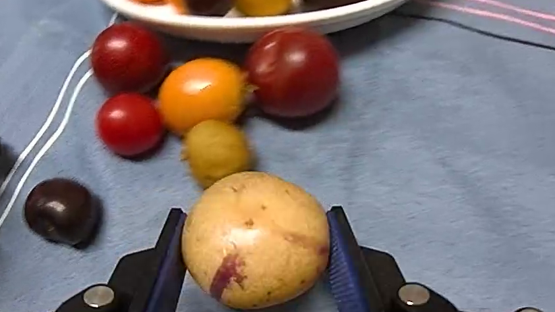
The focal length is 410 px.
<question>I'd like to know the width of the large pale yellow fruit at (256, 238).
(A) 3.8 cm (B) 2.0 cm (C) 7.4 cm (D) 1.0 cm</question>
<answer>(A)</answer>
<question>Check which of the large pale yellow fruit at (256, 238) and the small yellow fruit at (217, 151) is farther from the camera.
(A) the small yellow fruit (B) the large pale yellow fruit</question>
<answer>(A)</answer>
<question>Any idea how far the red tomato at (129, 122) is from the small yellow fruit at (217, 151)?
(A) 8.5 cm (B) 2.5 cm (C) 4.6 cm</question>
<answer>(C)</answer>
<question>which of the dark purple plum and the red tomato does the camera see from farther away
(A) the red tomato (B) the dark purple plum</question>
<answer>(A)</answer>
